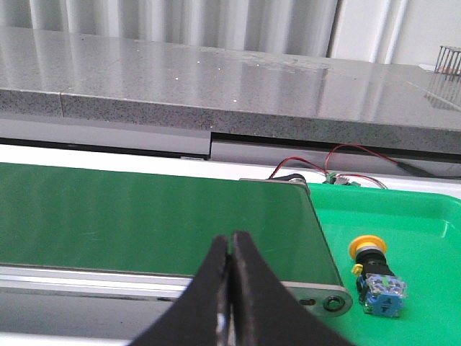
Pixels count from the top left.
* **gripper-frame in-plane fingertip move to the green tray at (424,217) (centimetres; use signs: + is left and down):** (-25.1, 15.8)
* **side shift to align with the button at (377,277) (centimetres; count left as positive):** -13.1
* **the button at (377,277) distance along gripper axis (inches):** 6.8
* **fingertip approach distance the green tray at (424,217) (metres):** 0.318
